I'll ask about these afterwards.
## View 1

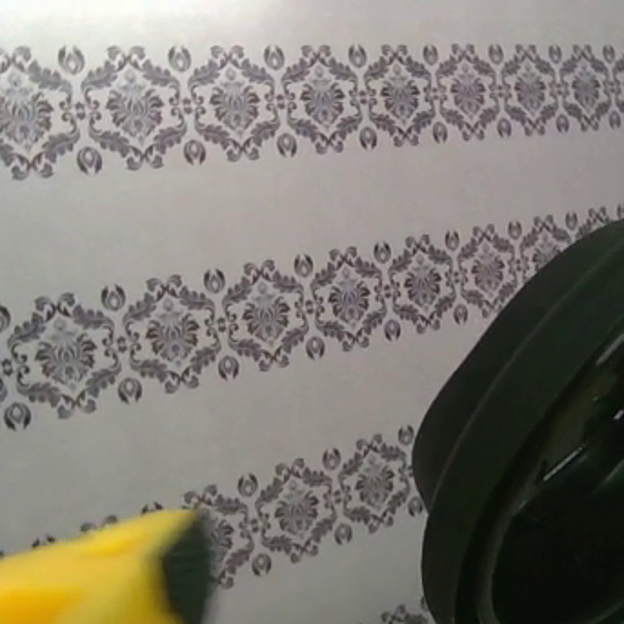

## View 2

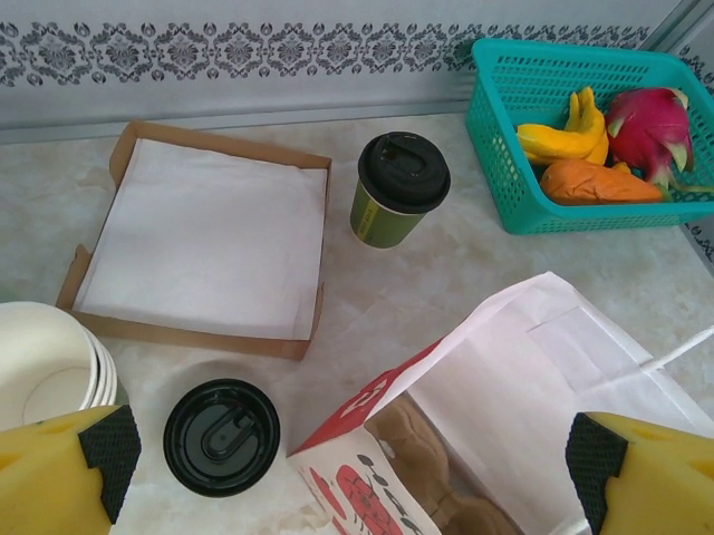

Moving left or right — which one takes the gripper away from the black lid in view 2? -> right
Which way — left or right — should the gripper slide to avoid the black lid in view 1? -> left
